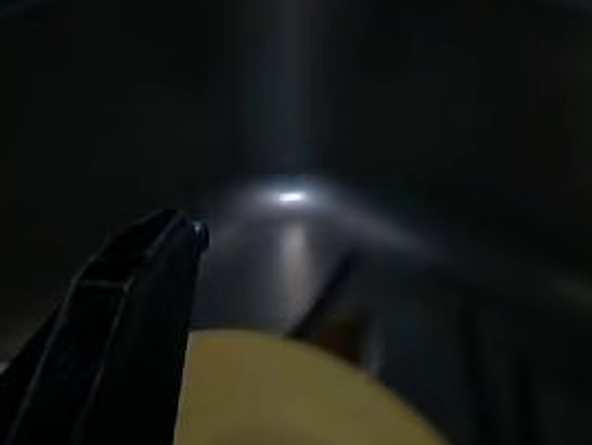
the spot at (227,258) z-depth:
54.4 cm
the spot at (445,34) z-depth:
48.2 cm
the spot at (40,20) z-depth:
42.5 cm
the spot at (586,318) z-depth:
49.1 cm
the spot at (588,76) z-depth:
43.9 cm
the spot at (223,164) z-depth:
54.2 cm
